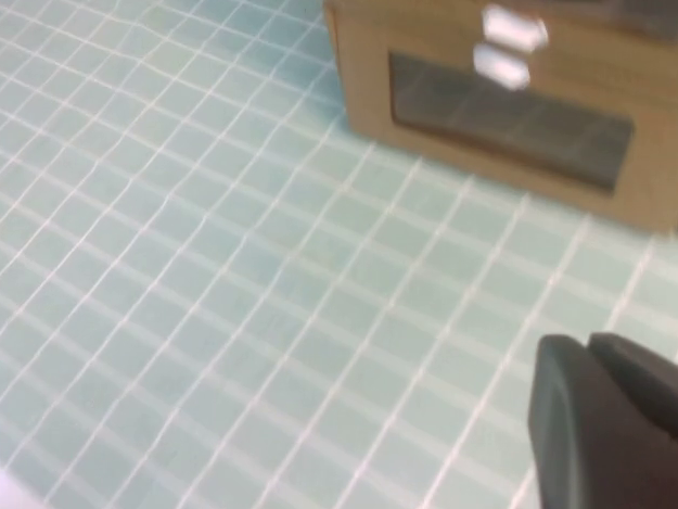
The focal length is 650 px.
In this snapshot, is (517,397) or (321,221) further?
(321,221)

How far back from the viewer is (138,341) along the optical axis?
53.3 centimetres

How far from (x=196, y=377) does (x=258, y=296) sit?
80 mm

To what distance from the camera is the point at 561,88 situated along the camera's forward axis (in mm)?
430

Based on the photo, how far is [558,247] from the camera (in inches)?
20.15

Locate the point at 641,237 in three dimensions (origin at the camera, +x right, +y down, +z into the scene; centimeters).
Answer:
(22.8, -1.3, 50.3)

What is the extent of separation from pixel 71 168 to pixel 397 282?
0.36m

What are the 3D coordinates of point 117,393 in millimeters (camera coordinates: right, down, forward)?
(-173, 109, 511)

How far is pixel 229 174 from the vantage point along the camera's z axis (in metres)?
0.61

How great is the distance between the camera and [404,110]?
543 mm

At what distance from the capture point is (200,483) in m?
0.46

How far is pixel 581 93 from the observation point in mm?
425

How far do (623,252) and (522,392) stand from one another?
0.451 ft

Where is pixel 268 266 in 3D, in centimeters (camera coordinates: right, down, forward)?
(-5.9, 1.0, 55.0)

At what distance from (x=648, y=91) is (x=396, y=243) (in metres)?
0.22

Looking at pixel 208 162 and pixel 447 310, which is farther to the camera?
pixel 208 162

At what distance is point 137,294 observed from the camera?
55.8 centimetres

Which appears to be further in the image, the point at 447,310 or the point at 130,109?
the point at 130,109

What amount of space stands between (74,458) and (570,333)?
375mm

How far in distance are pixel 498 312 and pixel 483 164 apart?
0.13 m

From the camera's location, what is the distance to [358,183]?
1.902ft
